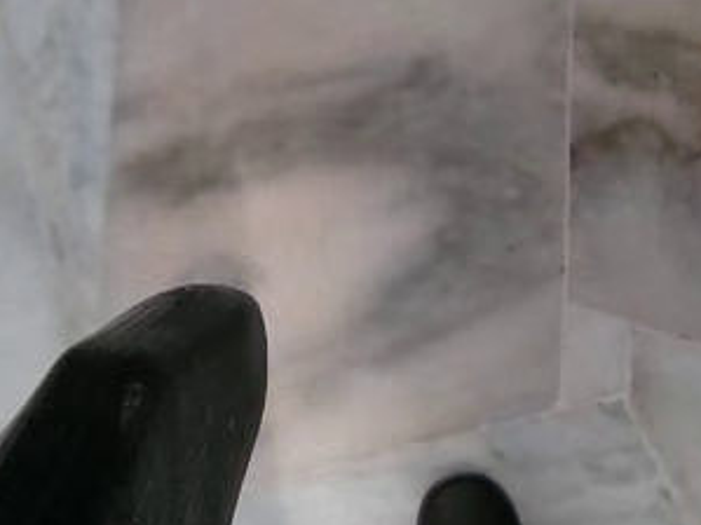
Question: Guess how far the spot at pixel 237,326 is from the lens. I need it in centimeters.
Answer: 10.1

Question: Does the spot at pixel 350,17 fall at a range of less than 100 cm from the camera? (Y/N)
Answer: Y

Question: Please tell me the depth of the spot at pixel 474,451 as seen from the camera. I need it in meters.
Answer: 0.650

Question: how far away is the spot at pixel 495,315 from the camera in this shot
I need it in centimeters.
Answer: 65.5

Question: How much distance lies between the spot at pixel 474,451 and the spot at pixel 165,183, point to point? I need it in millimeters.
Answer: 283

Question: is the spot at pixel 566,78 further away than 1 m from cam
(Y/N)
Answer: N

